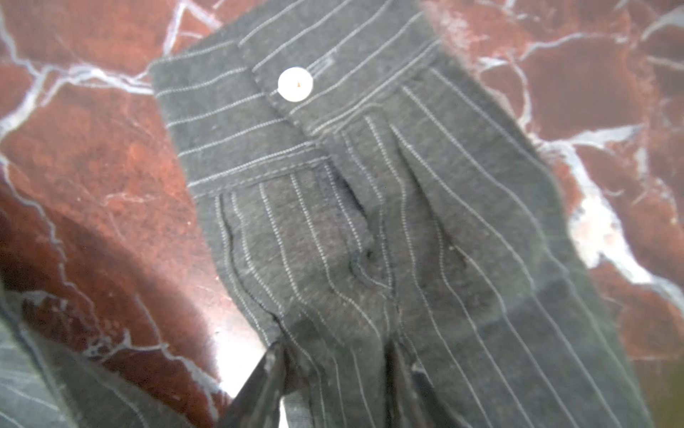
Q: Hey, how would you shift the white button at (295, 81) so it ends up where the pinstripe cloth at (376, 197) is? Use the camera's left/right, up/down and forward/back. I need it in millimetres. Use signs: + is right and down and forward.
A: [30, 40, -1]
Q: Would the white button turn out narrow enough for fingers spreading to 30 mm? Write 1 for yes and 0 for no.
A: 1
